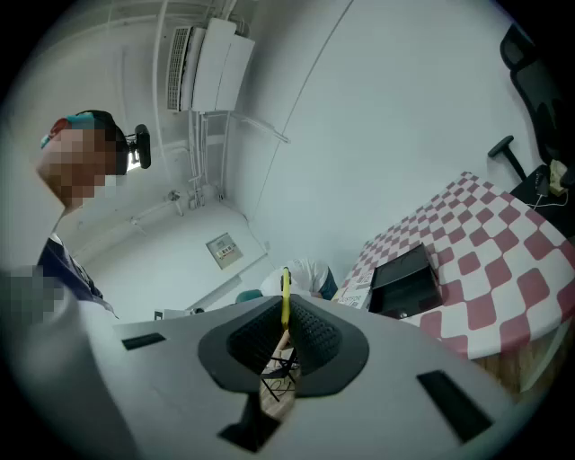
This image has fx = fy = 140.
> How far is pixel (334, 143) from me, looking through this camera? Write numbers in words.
Ninety-nine centimetres.
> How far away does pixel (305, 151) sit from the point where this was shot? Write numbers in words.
One hundred twenty centimetres.
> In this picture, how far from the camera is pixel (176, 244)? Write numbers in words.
One hundred ninety-six centimetres.
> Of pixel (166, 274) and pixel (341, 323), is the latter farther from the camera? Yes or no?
No.
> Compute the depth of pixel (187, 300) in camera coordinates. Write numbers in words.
One hundred sixty-eight centimetres.
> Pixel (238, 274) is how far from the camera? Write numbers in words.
Two hundred twenty-five centimetres.
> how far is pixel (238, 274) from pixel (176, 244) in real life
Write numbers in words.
One hundred twenty-one centimetres.
